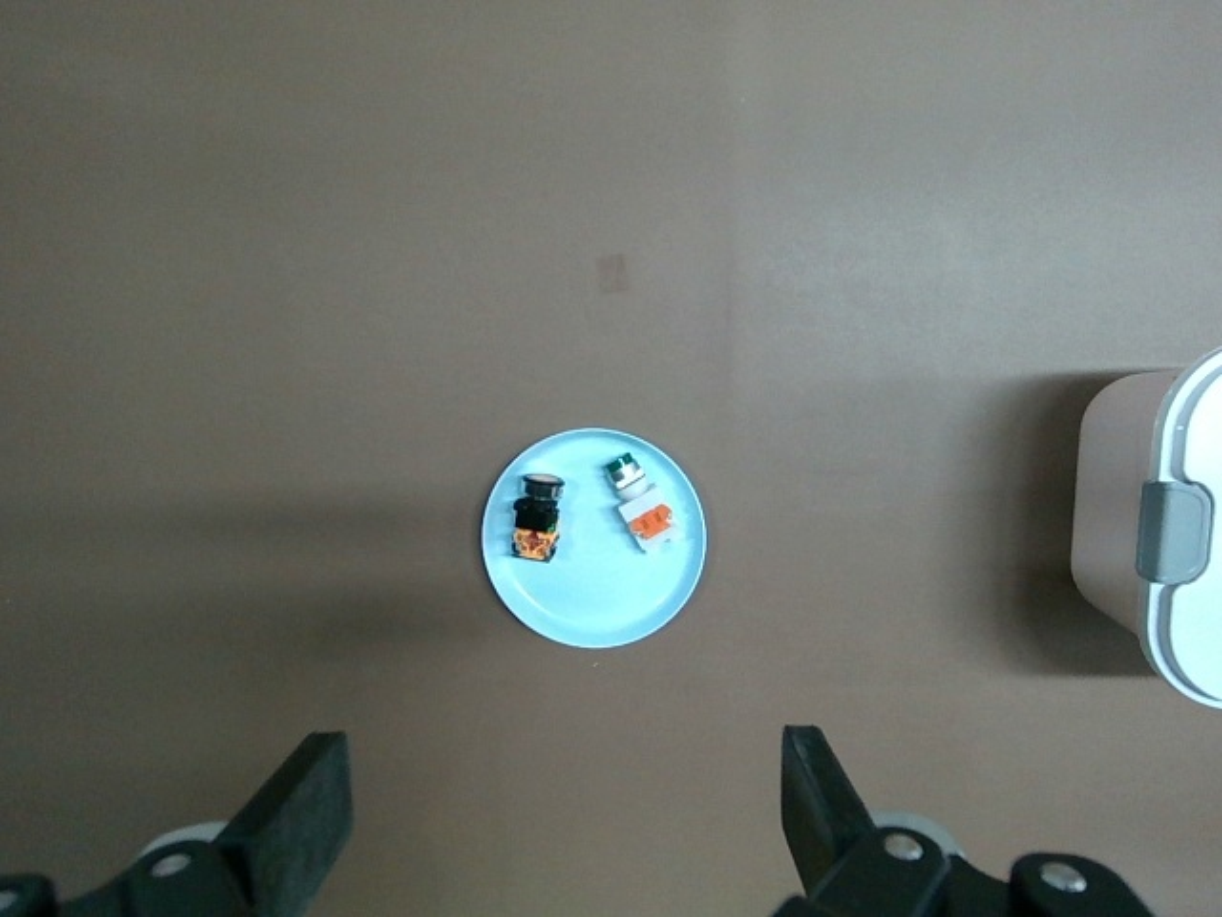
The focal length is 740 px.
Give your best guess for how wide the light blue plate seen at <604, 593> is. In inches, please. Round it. About 7 in.
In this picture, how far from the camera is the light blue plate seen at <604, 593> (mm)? Estimated at 626 mm.
